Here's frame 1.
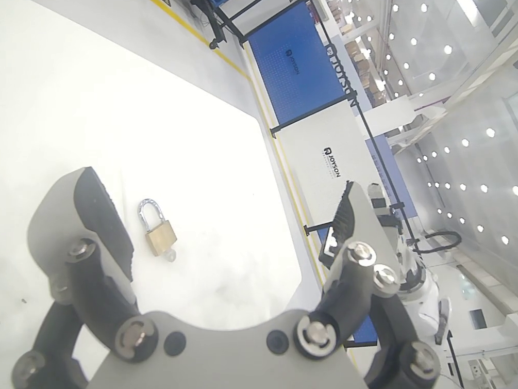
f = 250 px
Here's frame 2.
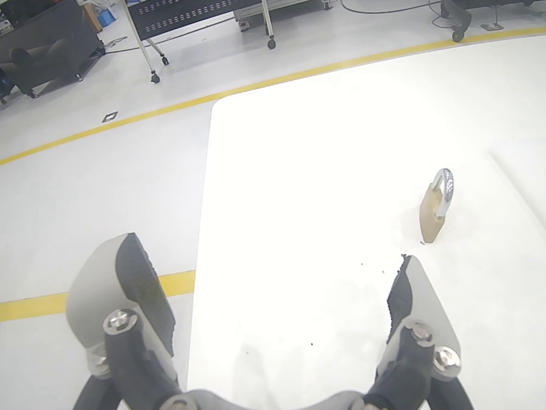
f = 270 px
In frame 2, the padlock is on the right.
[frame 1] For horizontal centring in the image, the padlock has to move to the right.
